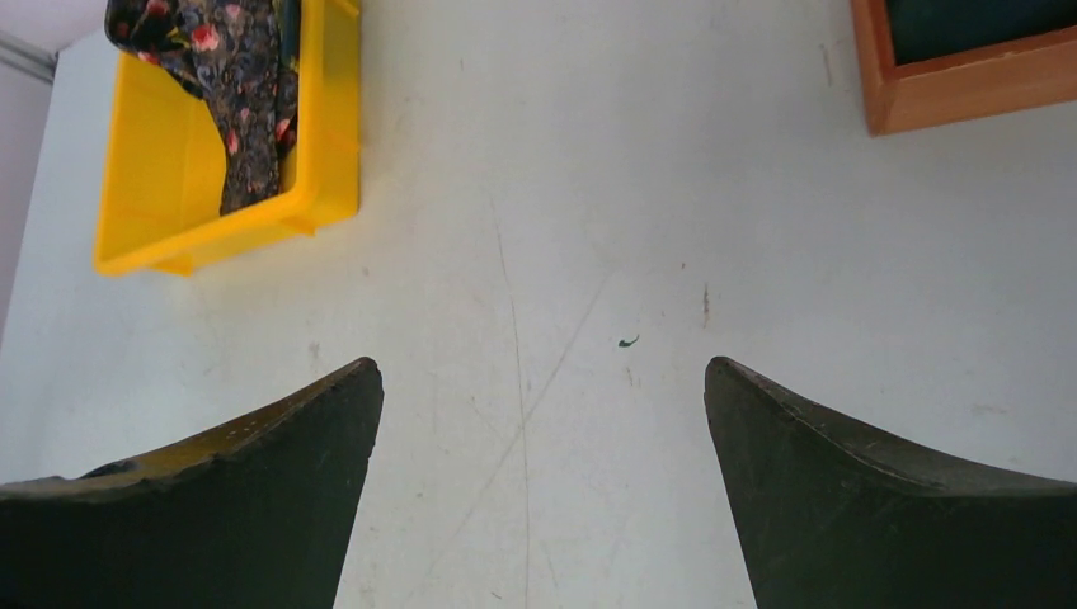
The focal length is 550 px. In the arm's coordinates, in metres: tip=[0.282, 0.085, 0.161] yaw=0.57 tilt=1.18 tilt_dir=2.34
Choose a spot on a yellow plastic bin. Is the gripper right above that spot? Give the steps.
Yellow plastic bin: at (184, 244)
Going straight down, the gripper lands at: (675, 404)
Offset right in the image ≈ -0.333 m
Offset up in the image ≈ 0.124 m
Image right, in the arm's axes = (cos(yaw), sin(yaw)) = (cos(0.57), sin(0.57)) = (0.842, 0.540)
Image up, in the arm's axes = (-sin(yaw), cos(yaw)) = (-0.540, 0.842)
Move = offset right × image right + offset up × image up = -0.333 × (0.842, 0.540) + 0.124 × (-0.540, 0.842) = (-0.347, -0.075) m
Goal = tip + move = (0.282, 0.085) + (-0.347, -0.075) = (-0.065, 0.010) m
Length of the move = √((-0.347)² + (-0.075)²) = 0.355 m
Lined up (within 0.02 m)? 0.355 ≥ 0.02, so no
